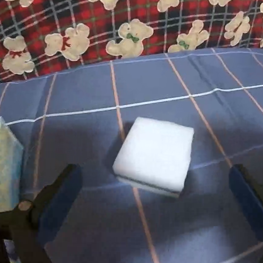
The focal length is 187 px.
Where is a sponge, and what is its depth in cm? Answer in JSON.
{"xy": [155, 154], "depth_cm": 14.0}
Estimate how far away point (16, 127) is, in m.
0.179
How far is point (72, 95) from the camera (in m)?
0.222
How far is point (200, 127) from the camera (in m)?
0.194
